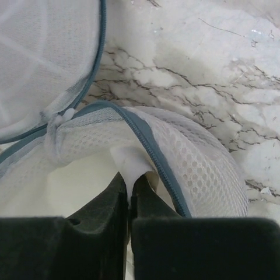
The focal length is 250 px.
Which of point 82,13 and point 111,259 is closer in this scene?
point 111,259

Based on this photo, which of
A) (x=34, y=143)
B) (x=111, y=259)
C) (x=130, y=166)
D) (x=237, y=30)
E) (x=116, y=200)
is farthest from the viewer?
(x=237, y=30)

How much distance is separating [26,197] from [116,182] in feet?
0.269

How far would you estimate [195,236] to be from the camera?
1.28 inches

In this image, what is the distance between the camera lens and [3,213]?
0.540 feet

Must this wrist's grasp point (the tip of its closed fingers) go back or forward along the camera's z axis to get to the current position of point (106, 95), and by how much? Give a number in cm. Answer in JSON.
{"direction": "forward", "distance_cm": 7.2}

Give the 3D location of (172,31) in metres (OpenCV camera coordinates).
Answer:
(0.025, -0.086, 0.199)

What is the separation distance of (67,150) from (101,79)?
90 millimetres

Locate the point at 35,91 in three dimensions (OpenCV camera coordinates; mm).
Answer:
(-69, -32, 169)

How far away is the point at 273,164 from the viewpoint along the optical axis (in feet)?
0.738

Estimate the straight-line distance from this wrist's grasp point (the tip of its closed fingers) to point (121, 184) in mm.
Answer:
33

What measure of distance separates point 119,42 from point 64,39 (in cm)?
5.6

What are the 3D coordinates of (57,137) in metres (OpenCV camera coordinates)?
(-0.049, -0.002, 0.151)

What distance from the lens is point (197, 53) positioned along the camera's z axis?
202 millimetres

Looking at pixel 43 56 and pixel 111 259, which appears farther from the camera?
pixel 43 56

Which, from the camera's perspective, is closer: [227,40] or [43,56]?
[43,56]

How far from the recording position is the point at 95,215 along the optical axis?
0.080 meters

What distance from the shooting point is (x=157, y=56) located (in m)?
0.206

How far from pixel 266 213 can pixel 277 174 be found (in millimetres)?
42

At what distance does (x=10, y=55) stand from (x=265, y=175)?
0.748 ft

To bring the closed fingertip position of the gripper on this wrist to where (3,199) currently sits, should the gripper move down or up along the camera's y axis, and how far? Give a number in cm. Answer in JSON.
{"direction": "down", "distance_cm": 1.8}

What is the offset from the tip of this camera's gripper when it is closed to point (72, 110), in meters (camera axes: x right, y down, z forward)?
(-0.036, -0.038, 0.006)

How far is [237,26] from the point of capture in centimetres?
19.2

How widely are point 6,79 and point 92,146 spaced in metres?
0.084

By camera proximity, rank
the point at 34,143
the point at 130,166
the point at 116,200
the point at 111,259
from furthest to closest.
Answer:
the point at 34,143 → the point at 130,166 → the point at 116,200 → the point at 111,259

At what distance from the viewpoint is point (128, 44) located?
0.206 metres

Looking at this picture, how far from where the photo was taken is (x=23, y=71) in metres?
0.169
